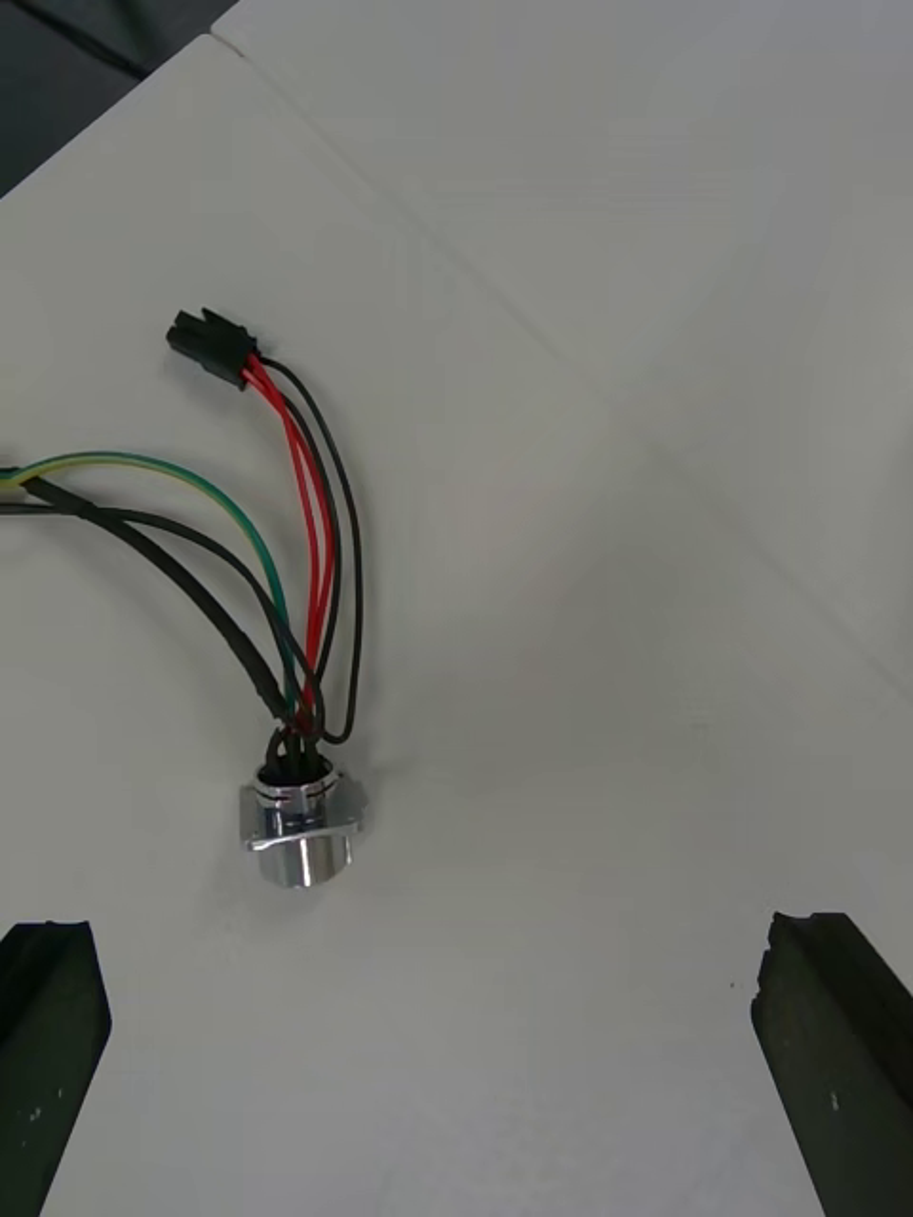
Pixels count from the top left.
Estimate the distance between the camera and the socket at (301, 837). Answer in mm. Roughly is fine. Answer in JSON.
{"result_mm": 198}
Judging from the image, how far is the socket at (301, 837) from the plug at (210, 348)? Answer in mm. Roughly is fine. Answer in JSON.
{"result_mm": 143}
